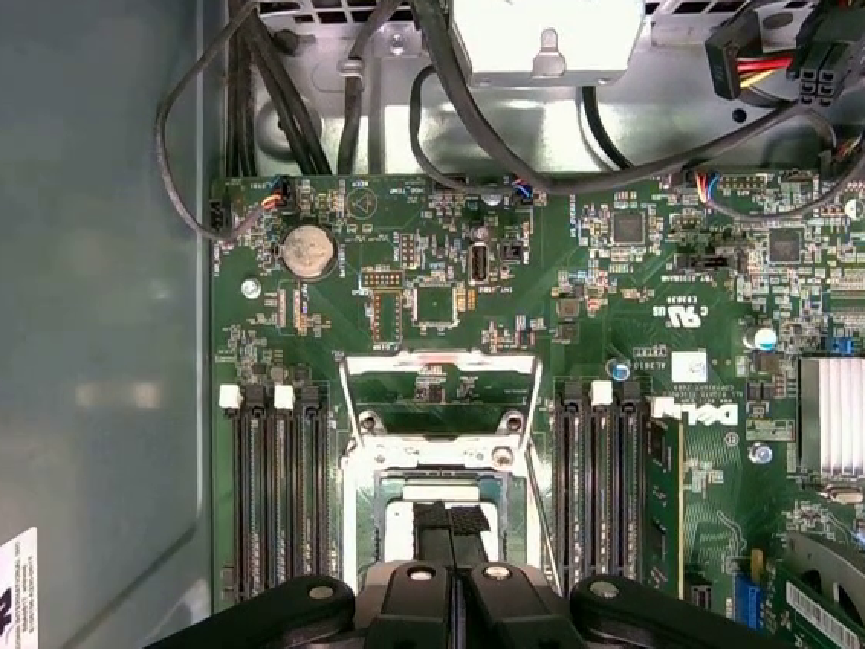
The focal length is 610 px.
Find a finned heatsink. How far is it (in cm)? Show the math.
Location: (848, 414)
Endpoints: (846, 358), (846, 477)
Apparent span = 477 - 358 = 119 px
Physical span: about 4.3 cm
Distance from the camera = focal length * physical span / apparent span = 610 * 4.3 / 119 = 22.0 cm
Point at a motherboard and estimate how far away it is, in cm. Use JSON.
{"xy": [421, 260], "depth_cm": 23.5}
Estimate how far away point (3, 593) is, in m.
0.129
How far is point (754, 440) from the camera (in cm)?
22.7
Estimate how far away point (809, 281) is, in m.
0.226
